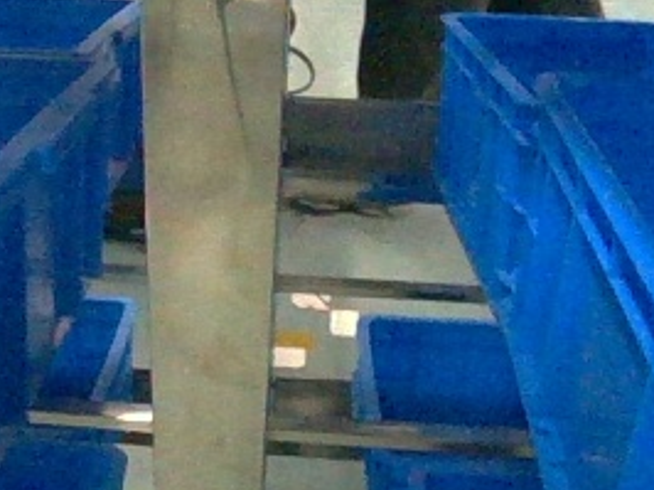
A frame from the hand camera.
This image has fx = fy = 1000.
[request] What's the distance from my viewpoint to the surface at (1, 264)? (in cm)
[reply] Around 45.6 centimetres
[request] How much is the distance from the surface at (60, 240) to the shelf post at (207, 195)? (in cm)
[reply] Around 34.4 centimetres
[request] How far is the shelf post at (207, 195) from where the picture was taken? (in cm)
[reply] Around 27.3 centimetres
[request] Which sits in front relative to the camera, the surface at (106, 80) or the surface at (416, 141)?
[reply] The surface at (106, 80)
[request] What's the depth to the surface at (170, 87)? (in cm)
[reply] Around 25.6 centimetres
